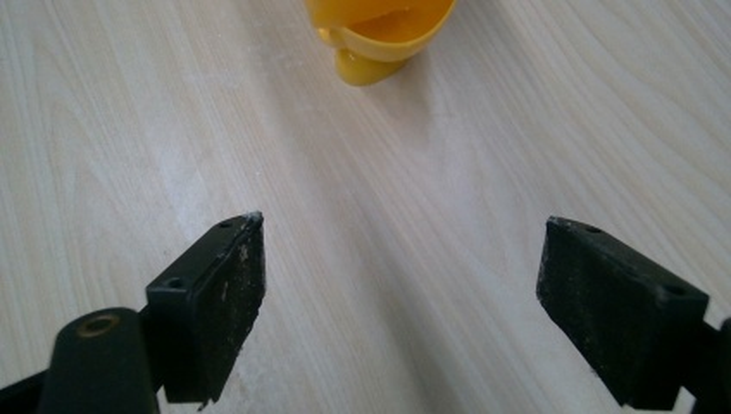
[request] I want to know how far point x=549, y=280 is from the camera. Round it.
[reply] 0.09 meters
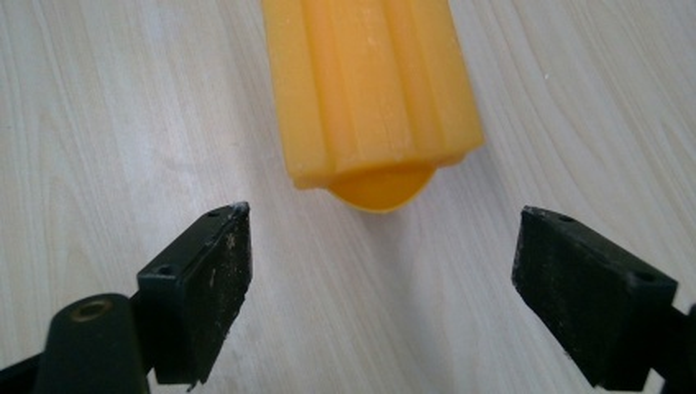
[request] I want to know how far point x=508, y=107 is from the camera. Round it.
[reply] 0.22 meters
